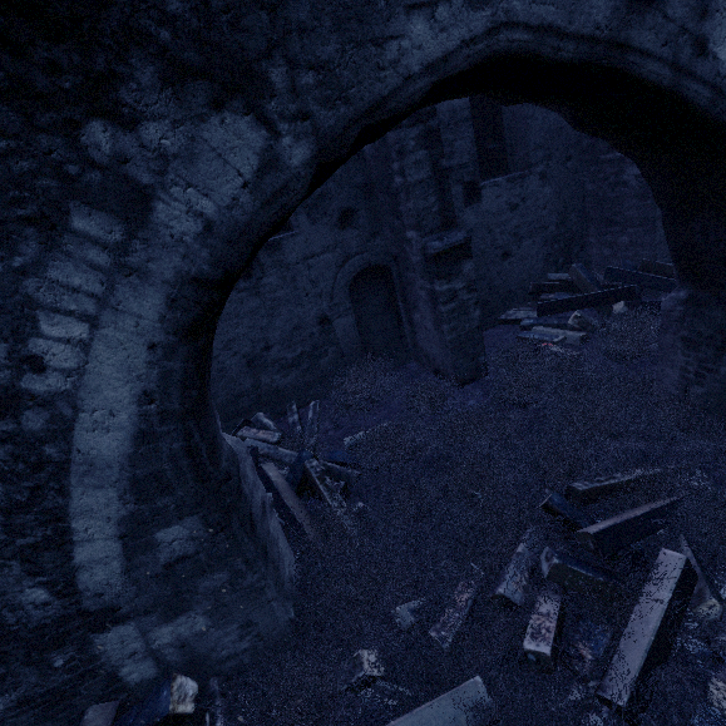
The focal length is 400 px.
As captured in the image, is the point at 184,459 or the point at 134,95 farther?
the point at 184,459

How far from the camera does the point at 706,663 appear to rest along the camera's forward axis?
8.53ft

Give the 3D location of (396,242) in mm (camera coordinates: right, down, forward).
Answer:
(524, -1879, 6223)

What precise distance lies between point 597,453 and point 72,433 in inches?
178

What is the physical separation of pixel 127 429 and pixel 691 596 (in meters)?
3.68

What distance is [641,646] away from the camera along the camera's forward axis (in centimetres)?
247

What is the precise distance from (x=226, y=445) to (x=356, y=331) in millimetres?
4391

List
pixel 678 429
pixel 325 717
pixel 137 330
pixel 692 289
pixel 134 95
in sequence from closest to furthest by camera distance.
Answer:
1. pixel 134 95
2. pixel 137 330
3. pixel 325 717
4. pixel 692 289
5. pixel 678 429

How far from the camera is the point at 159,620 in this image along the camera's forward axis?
104 inches

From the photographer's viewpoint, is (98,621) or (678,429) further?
(678,429)

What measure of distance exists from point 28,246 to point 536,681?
3.59 m

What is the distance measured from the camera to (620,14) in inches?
84.5

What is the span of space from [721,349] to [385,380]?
4016mm

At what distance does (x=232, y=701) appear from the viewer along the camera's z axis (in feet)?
9.28

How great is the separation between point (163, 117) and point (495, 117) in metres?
7.09

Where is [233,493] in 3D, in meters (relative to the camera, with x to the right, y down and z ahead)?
(-0.82, 0.82, 2.54)

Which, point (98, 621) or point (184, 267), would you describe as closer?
point (184, 267)

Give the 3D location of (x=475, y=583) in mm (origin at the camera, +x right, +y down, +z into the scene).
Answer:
(854, 1672, 3091)

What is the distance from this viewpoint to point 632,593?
278 centimetres

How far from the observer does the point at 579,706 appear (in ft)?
7.99

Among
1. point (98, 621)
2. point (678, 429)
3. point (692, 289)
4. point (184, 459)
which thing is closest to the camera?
point (184, 459)

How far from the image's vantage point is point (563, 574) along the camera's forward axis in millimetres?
2791

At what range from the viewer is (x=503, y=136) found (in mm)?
7266
